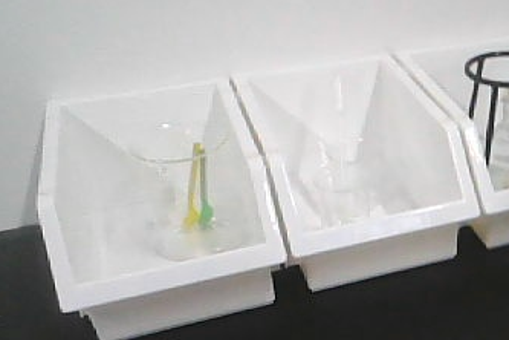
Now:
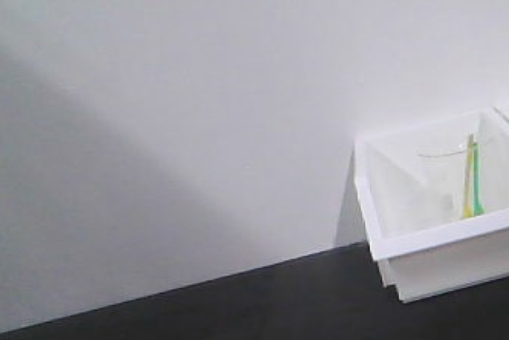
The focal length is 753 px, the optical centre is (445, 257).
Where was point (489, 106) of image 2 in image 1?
[226, 76]
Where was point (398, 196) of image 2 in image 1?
[106, 179]
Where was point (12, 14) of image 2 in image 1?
out of view
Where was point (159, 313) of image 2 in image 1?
out of view
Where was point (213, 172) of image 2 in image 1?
out of view
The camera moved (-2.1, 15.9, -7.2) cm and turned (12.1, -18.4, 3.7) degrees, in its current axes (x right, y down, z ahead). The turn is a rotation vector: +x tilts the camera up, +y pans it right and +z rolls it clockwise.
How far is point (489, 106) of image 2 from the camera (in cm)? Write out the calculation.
Same point in image 1: (226, 76)
Lens distortion: small
Without the rotation = (226, 76) rotated by (-12.1, 18.4, -3.7) degrees = (471, 249)
Disparity in y = 249 - 106 = 143 px
Pixels from centre = 249 - 257 = -8 px
Depth = (focal length × move down - pixels from centre × move ahead) / disparity = (753 × 15.9 - (-8) × (-7.2)) / 143 = (11972.7 - 57.6) / 143 = 11915.1 / 143 = 83.3 cm
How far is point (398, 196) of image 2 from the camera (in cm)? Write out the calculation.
Same point in image 1: (106, 179)
Lens distortion: small
Without the rotation = (106, 179) rotated by (-12.1, 18.4, -3.7) degrees = (369, 353)
Disparity in y = 353 - 196 = 157 px
Pixels from centre = 353 - 257 = 96 px
Depth = (focal length × move down - pixels from centre × move ahead) / disparity = (753 × 15.9 - 96 × (-7.2)) / 157 = (11972.7 - (-691.2)) / 157 = 12663.9 / 157 = 80.7 cm
